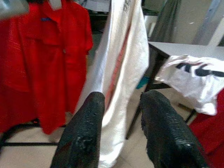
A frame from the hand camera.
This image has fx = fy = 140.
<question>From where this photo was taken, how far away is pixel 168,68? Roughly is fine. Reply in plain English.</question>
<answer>That's 55 centimetres.</answer>
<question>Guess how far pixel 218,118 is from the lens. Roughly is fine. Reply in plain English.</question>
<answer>37 centimetres from the camera.</answer>
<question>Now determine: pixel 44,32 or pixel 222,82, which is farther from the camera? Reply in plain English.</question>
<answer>Pixel 44,32 is farther.</answer>
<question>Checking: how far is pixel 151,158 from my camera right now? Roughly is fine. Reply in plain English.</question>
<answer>It's 7 centimetres away.</answer>
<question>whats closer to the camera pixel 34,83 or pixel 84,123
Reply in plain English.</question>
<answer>Closer: pixel 84,123</answer>
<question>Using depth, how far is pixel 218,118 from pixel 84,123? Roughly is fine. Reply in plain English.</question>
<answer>Approximately 43 centimetres.</answer>
